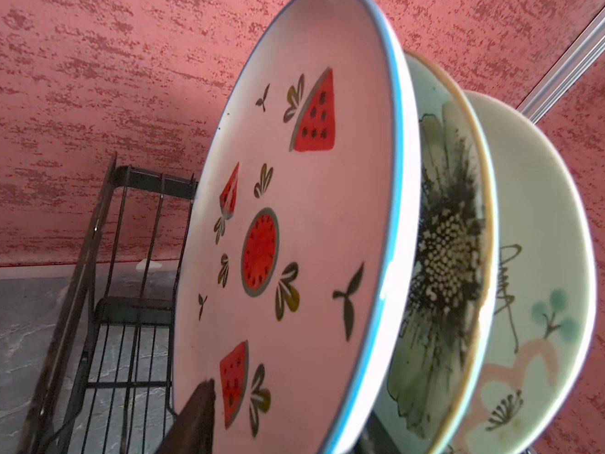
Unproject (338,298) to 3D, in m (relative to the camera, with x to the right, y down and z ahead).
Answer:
(0.010, 0.019, 0.090)

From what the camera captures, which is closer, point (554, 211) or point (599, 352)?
point (554, 211)

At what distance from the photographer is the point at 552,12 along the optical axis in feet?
1.586

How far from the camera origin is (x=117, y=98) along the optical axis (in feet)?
0.955

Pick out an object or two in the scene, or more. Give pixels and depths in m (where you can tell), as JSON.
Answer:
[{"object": "cream floral plate", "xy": [538, 289], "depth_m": 0.124}, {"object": "raised basket", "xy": [149, 179]}, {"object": "pale green plate", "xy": [446, 251], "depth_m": 0.096}, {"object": "watermelon plate", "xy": [296, 241]}]

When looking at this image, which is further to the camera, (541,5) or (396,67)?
(541,5)

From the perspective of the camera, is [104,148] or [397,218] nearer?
[397,218]

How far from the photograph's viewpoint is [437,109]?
10.6 centimetres

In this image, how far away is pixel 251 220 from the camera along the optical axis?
0.159 m

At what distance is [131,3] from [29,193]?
228 mm

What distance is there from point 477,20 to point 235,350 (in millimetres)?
493

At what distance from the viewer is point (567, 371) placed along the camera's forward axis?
11.0 centimetres

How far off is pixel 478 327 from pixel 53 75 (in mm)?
353

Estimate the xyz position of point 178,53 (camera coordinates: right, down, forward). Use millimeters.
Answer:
(-122, -158, 288)

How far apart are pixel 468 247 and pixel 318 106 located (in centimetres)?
7.1

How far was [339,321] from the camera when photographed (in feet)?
0.288

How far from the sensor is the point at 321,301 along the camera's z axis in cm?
9.7

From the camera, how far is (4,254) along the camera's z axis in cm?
36.1
